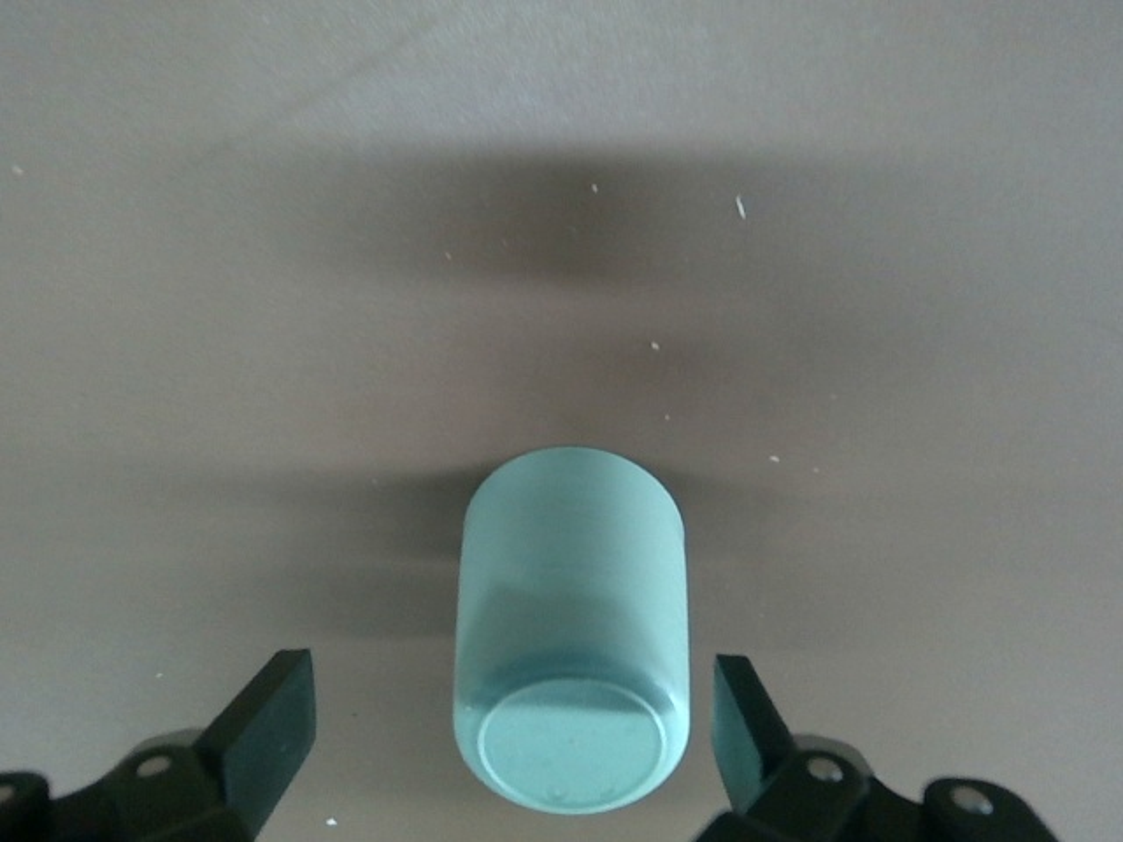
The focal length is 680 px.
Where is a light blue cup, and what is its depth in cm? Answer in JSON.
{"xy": [571, 706], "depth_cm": 14.7}
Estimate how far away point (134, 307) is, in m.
0.197
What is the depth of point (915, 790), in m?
0.280
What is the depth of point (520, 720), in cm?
14.9
